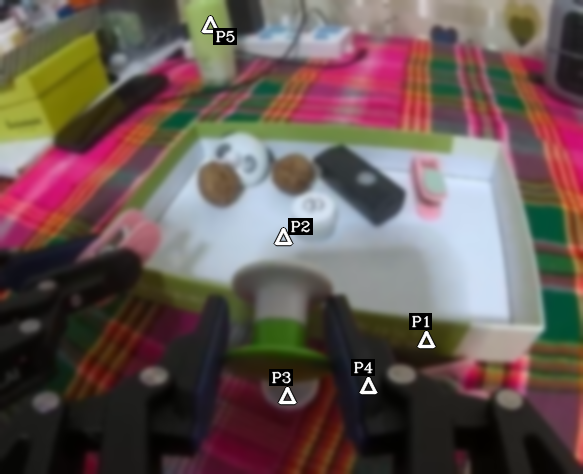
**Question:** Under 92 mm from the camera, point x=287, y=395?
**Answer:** no

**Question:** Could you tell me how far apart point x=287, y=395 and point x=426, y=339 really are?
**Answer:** 67 mm

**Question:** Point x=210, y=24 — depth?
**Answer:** 359 mm

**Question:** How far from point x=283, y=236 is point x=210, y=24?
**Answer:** 285 mm

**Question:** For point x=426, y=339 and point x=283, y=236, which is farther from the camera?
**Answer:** point x=283, y=236

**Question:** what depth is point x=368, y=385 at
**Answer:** 77 mm

